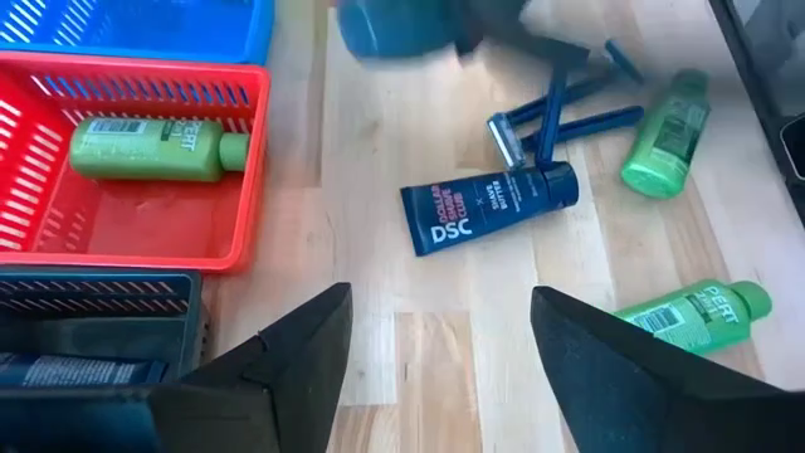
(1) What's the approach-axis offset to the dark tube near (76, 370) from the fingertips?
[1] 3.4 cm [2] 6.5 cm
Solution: 2
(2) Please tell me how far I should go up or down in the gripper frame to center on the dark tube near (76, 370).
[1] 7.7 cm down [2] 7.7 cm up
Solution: 1
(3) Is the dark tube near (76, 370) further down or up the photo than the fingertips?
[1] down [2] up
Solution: 1
